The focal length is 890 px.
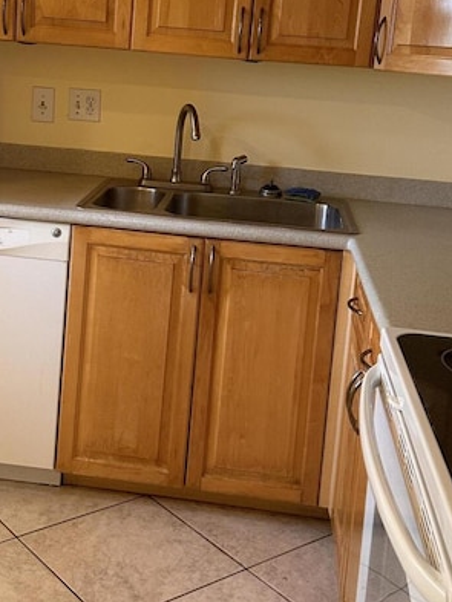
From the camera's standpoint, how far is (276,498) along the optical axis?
273cm

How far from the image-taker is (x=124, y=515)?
271 cm

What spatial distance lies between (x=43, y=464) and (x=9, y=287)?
56 cm

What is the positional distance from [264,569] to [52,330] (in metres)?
0.89

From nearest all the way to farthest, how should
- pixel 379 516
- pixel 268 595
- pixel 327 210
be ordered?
1. pixel 379 516
2. pixel 268 595
3. pixel 327 210

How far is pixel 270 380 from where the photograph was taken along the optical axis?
2.64 metres

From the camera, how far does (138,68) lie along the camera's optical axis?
2941 mm

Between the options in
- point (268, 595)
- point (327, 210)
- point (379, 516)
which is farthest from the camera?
point (327, 210)

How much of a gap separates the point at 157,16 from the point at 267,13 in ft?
1.10

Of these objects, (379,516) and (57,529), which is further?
(57,529)

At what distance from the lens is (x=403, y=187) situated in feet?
9.80

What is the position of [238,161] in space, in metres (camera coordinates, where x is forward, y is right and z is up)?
(2.88, 0.04, 0.46)

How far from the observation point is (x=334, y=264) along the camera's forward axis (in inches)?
99.0

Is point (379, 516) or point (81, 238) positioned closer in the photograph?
point (379, 516)

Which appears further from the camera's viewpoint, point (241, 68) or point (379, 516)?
point (241, 68)

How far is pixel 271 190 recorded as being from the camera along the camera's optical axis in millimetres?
2929

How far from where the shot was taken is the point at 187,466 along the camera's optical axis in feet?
8.96

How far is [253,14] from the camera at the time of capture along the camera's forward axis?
2.58m

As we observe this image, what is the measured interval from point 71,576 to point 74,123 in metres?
1.46

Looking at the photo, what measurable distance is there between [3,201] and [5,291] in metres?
0.27

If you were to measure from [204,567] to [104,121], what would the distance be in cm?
146

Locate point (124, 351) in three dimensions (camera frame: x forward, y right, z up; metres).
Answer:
(2.65, -0.30, -0.14)

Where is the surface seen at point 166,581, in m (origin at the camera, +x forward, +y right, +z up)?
(2.43, -0.16, -0.72)
